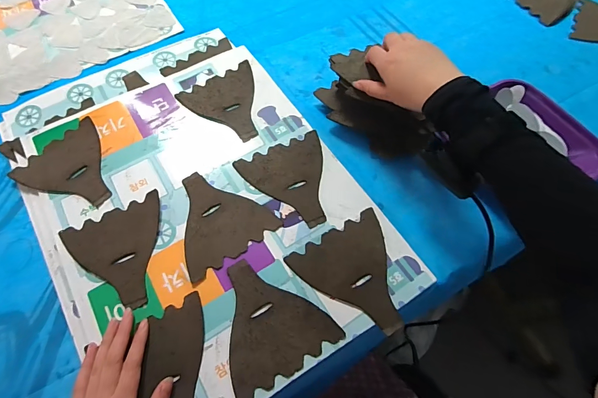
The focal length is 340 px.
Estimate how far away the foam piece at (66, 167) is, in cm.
47.9
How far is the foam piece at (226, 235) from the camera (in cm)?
45.0
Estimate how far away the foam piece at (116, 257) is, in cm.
42.4
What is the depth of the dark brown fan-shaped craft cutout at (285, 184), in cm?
47.3
